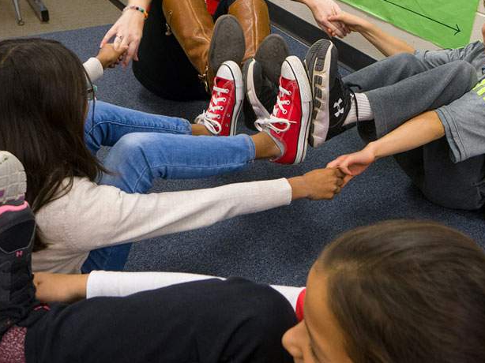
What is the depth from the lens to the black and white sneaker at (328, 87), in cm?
146.0
